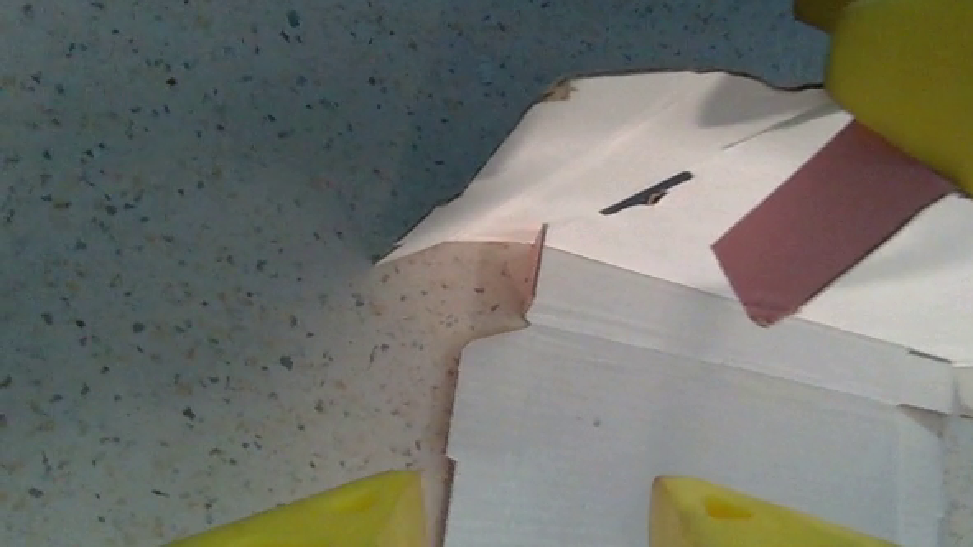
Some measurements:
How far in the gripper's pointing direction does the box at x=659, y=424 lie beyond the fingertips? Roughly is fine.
5 inches
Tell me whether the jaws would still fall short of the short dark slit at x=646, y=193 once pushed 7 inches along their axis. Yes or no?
No
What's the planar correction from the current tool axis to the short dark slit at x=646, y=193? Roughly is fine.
Right 1 inch, up 1 inch
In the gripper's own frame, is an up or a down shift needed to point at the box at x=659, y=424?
Down
